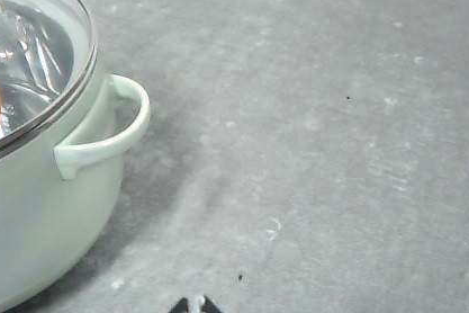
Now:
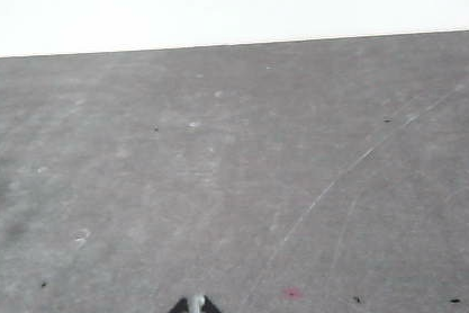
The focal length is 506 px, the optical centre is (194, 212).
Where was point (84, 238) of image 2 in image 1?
[276, 230]
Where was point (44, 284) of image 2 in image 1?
[241, 277]
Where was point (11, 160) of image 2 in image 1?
[199, 102]
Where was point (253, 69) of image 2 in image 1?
[460, 30]
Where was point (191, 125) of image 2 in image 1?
[387, 102]
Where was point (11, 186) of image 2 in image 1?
[202, 139]
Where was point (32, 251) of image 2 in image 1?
[227, 232]
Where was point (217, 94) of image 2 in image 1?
[417, 60]
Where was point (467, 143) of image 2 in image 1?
out of view
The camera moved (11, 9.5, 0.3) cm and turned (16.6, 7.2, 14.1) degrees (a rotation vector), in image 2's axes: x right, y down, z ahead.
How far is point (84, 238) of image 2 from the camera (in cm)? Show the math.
Match in image 1: (276, 230)
Lens distortion: small
With the camera's turn undone = (276, 230) rotated by (-16.6, -7.2, -14.1) degrees = (235, 366)
Shift in x = 235 − 84 = 151 px
Pixels from centre = 235 − 194 = 41 px
Depth = (focal length × move right − pixels from centre × move ahead) / shift = (506 × 11 − 41 × 0.3) / 151 = (5566 − 12.3) / 151 = 5553.7 / 151 = 36.8 cm
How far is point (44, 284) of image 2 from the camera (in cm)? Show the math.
Match in image 1: (241, 277)
Lens distortion: small
With the camera's turn undone = (241, 277) rotated by (-16.6, -7.2, -14.1) degrees = (213, 427)
Shift in x = 213 − 44 = 169 px
Pixels from centre = 213 − 194 = 19 px
Depth = (focal length × move right − pixels from centre × move ahead) / shift = (506 × 11 − 19 × 0.3) / 169 = (5566 − 5.7) / 169 = 5560.3 / 169 = 32.9 cm
